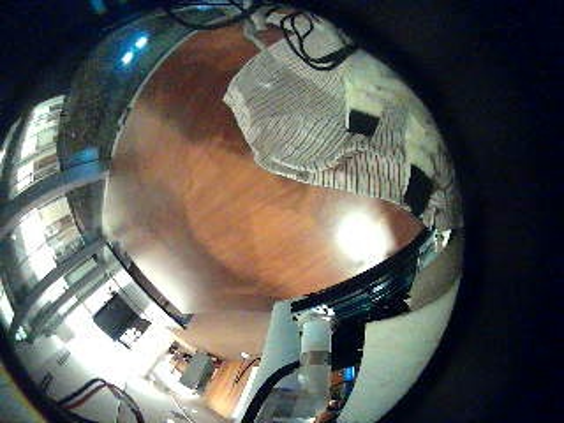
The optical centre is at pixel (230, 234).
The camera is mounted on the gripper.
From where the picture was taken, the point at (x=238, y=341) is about 2.394 metres away.
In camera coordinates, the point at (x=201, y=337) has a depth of 3.156 metres.
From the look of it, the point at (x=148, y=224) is 0.345 metres from the camera.
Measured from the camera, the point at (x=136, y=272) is 2.595 metres away.
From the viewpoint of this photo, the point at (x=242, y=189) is 0.207 metres away.
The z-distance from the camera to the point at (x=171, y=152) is 0.219 metres.
